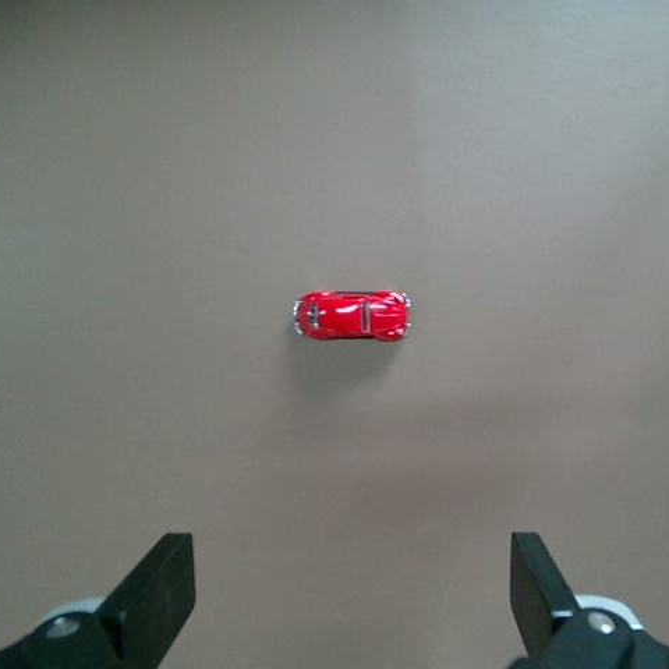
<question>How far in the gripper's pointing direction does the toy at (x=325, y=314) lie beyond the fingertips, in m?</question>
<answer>0.344</answer>
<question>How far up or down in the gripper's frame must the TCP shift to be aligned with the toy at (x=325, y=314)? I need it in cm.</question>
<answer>5.7 up</answer>
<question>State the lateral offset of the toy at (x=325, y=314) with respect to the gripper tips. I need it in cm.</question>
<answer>4.8 to the left</answer>
